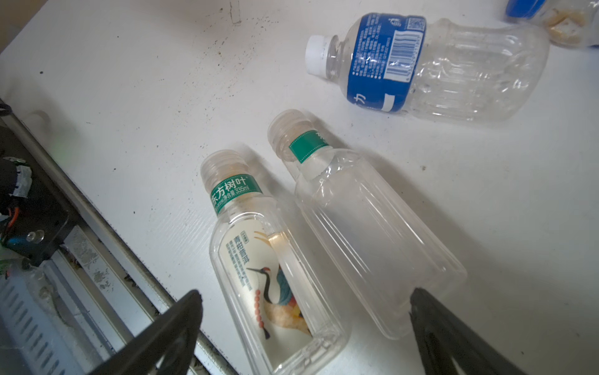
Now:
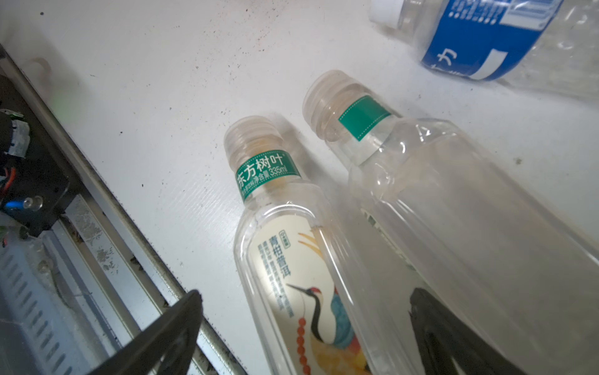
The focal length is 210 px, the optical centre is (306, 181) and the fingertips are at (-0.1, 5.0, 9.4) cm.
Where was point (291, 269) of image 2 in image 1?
[249, 257]
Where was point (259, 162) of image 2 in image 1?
[227, 184]
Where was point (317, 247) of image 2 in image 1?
[267, 240]
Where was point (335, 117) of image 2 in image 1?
[285, 146]
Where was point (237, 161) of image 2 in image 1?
[211, 185]
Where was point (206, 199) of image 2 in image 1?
[189, 219]
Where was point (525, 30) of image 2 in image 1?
[399, 82]
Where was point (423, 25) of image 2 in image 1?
[342, 77]
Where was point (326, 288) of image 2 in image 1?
[273, 266]
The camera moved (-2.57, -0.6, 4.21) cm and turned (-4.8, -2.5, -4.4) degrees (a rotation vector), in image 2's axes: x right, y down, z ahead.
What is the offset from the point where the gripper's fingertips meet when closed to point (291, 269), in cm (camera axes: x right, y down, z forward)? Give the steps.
Same point in image 1: (249, 257)
Lens distortion: small
Without the rotation = (249, 257) rotated by (4.8, 2.5, 4.4) degrees = (255, 233)
Parallax in x = 255 − 291 = -36 px
Pixels from centre = 255 − 306 = -51 px
Depth = (focal length × move right − pixels from centre × move ahead) / parallax = (210 × (-2.57) − (-51) × 4.21) / (-36) = (-539.7 − (-214.71)) / (-36) = -324.99 / (-36) = 9.0 cm
Right of the camera ≈ -0.7 cm
Down from the camera ≈ 3.5 cm
Offset = (right, down, depth) − fingertips = (-0.7, 3.5, 9.0) − (-0.1, 5.0, 9.4) = (-0.6, -1.5, -0.4) cm
Would the fingertips close on that exact spot? maybe
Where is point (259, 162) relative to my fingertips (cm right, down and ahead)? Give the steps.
Same point in image 1: (227, 184)
Lens distortion: small
Without the rotation = (227, 184) rotated by (4.8, 2.5, 4.4) degrees = (238, 161)
Parallax in x = 238 − 259 = -21 px
Pixels from centre = 238 − 306 = -68 px
Depth = (focal length × move right − pixels from centre × move ahead) / parallax = (210 × (-2.57) − (-68) × 4.21) / (-21) = (-539.7 − (-286.28)) / (-21) = -253.42 / (-21) = 12.1 cm
Right of the camera = (x − centre x) × depth / focal length = (259 − 306) × 12.1 / 210 = -2.7 cm
Down from the camera = (y − centre y) × depth / focal length = (162 − 181) × 12.1 / 210 = -1.1 cm
Offset = (right, down, depth) − fingertips = (-2.7, -1.1, 12.1) − (-0.1, 5.0, 9.4) = (-2.6, -6.1, 2.7) cm
Would the fingertips close on that exact spot? no
